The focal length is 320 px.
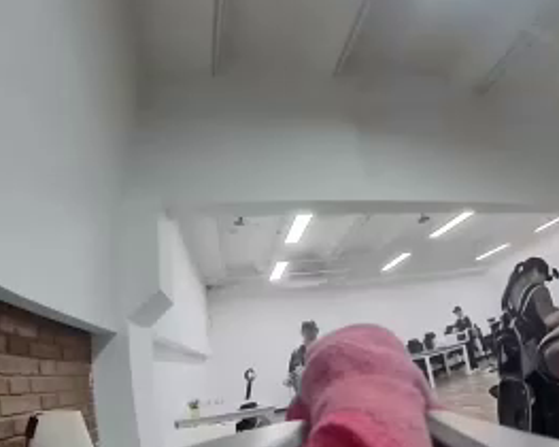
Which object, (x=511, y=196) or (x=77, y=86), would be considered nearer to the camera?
(x=77, y=86)

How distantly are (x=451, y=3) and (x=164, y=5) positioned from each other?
5.931ft

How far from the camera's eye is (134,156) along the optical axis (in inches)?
74.05

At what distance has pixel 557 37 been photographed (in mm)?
1884

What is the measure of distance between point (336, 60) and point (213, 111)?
0.98 m

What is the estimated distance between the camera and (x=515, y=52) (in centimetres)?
211.6

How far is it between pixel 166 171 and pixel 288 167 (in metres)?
0.73

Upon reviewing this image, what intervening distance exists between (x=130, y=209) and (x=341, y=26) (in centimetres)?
173.4

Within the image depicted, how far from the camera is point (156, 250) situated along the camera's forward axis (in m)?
1.61

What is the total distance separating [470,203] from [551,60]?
1657mm

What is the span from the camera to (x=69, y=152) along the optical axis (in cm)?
106.4

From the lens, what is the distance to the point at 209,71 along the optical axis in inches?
84.85

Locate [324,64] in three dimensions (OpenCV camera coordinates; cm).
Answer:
(29.9, -120.1, 231.3)

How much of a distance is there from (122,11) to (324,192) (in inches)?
59.02

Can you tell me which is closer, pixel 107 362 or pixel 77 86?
pixel 77 86

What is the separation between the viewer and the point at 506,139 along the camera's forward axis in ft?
8.47

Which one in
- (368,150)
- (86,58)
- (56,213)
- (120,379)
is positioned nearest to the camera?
(56,213)

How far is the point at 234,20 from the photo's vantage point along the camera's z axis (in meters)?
1.91

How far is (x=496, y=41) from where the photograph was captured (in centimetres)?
204.8

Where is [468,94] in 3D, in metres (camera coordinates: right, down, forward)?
(1.798, -1.333, 2.732)

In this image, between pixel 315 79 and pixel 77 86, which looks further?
pixel 315 79

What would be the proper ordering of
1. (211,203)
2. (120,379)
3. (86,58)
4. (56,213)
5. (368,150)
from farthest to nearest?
(368,150) → (211,203) → (120,379) → (86,58) → (56,213)

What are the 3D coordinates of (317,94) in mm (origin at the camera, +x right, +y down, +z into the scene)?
(260, -963, 2329)
